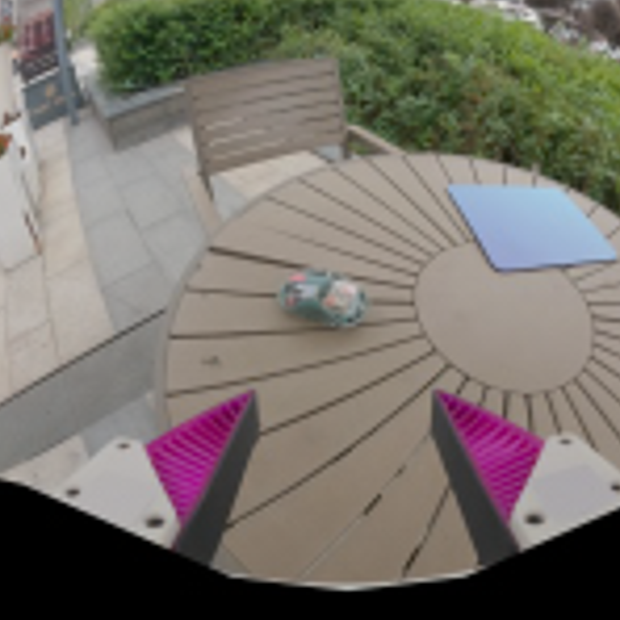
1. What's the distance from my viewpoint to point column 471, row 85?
About 1621 mm
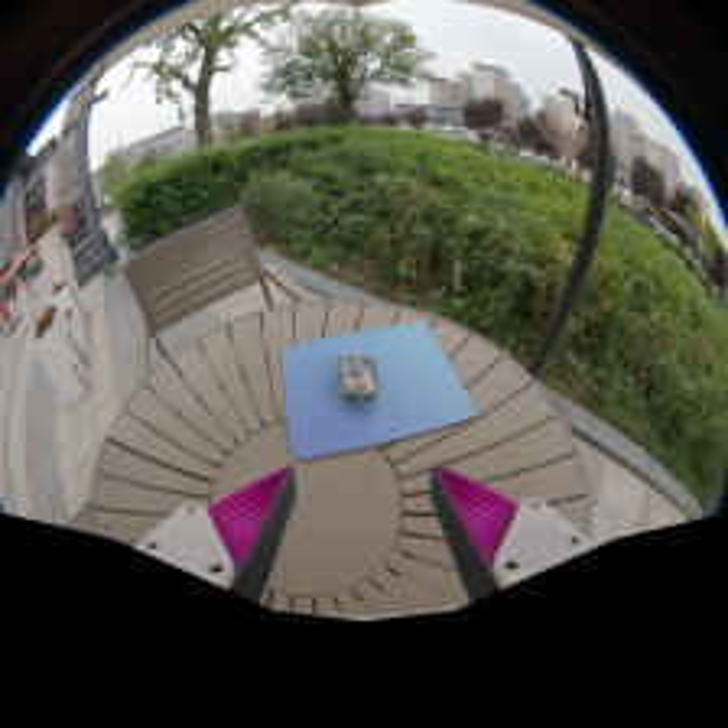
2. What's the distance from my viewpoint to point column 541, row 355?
About 804 mm
